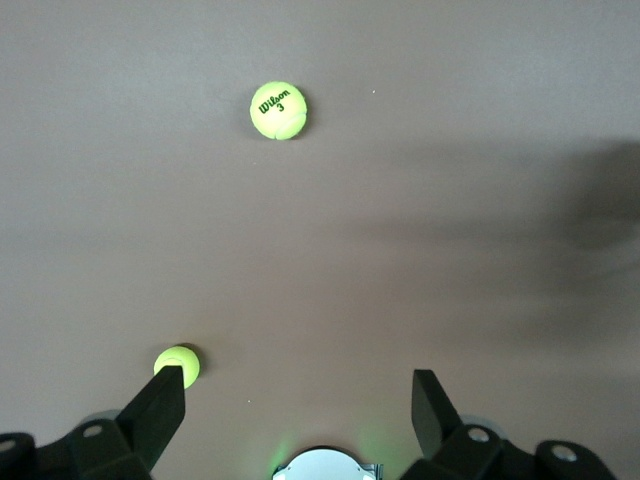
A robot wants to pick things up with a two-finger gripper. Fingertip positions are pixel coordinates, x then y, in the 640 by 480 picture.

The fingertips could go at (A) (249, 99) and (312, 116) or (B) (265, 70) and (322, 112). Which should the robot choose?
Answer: A

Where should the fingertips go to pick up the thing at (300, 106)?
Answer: [[278, 73], [281, 147]]

